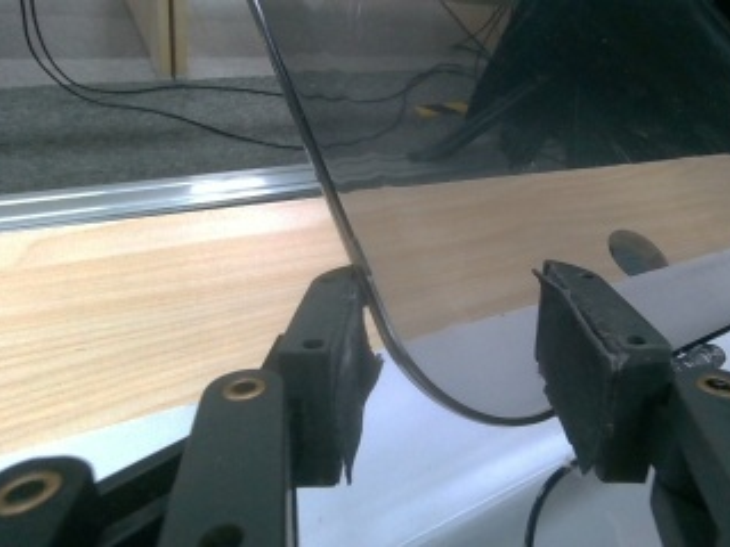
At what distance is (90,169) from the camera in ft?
3.504

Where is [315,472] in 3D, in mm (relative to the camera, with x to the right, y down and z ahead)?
(-7, 30, 75)

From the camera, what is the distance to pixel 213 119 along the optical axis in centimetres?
125.2

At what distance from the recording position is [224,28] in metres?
1.468

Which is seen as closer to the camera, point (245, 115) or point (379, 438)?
point (379, 438)

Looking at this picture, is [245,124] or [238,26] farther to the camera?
[238,26]

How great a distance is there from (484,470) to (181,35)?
132.9cm

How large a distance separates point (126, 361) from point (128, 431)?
0.037m

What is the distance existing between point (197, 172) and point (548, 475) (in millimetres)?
1099

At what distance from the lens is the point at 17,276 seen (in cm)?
20.5

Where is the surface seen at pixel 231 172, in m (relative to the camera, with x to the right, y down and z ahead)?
(-0.305, -0.234, 1.171)

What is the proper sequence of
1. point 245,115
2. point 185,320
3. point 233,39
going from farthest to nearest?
point 233,39 > point 245,115 > point 185,320

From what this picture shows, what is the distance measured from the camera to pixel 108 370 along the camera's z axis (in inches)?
7.47

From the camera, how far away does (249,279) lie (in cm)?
22.6

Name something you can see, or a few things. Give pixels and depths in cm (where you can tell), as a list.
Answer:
- wooden strip [92, 308]: 20.3 cm
- lid [607, 117]

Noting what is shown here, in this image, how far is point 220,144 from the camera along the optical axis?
120.8 centimetres

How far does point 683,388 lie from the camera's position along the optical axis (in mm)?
66
